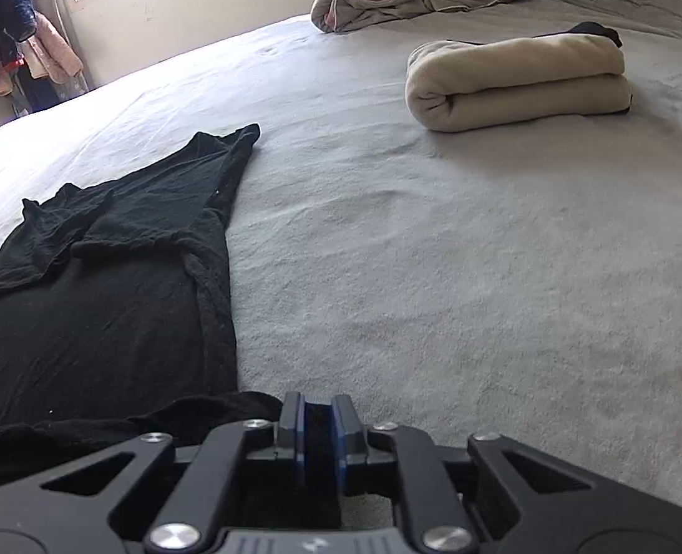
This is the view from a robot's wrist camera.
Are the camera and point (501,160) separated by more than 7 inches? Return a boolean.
True
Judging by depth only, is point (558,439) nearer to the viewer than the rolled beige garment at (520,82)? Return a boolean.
True
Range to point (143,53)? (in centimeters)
224.8 centimeters
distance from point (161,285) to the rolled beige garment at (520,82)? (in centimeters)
30.5 centimeters
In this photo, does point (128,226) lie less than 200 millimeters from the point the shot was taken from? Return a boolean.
False
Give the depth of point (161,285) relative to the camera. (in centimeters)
27.8 centimeters
